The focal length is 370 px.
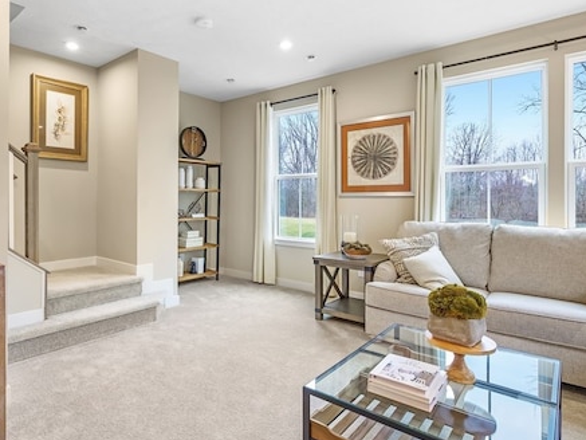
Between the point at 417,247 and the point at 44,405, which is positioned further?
the point at 417,247

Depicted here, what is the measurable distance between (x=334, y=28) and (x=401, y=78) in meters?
1.10

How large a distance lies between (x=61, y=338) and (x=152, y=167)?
73.8 inches

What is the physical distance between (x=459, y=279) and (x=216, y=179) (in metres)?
3.61

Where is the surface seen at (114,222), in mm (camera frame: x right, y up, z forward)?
(-2009, -21, 3987)

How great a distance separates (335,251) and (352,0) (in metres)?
2.62

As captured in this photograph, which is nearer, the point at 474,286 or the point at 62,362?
the point at 62,362

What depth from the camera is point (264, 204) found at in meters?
5.26

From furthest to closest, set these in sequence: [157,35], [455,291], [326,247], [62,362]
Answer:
[326,247]
[157,35]
[62,362]
[455,291]

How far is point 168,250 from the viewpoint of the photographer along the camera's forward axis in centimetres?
411

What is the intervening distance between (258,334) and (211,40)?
2.82 meters

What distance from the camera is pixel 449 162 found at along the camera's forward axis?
13.2 feet

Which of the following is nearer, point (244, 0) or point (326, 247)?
point (244, 0)

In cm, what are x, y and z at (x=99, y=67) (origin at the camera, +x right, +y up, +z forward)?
(-227, 179, 410)

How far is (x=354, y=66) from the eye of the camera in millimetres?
4423

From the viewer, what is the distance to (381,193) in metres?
4.35

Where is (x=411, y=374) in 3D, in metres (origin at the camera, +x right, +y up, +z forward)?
(0.48, -0.64, 1.65)

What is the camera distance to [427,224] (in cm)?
380

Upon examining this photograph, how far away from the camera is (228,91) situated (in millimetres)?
5289

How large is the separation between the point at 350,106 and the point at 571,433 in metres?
3.49

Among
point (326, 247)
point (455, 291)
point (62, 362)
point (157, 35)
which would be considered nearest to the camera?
point (455, 291)

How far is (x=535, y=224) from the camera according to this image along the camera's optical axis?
360 cm

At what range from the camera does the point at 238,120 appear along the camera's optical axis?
5.59 m
